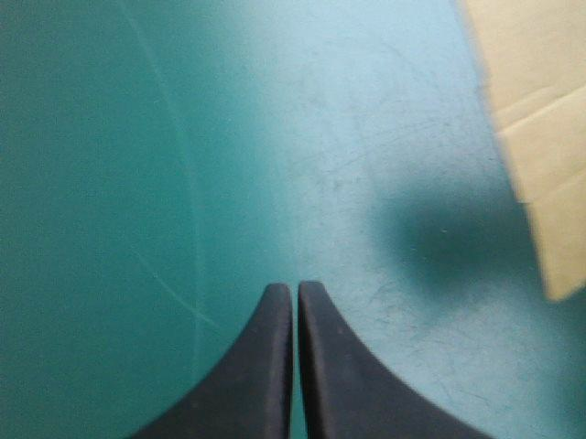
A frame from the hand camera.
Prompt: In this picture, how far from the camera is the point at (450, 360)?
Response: It's 33.1 cm away.

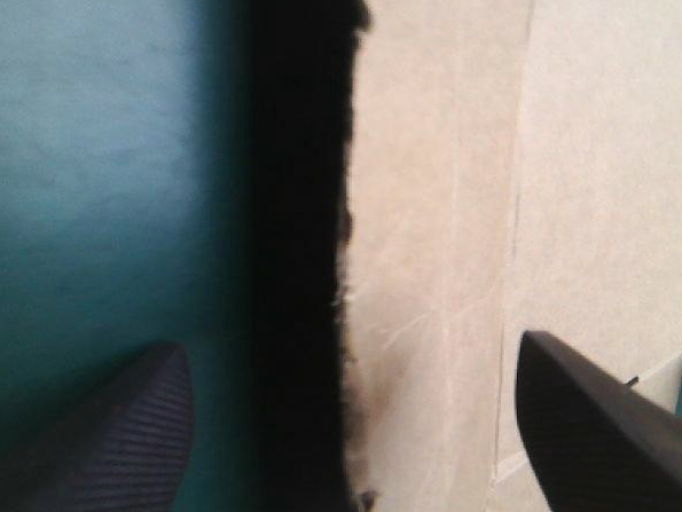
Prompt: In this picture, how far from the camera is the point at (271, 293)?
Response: It's 13.3 cm away.

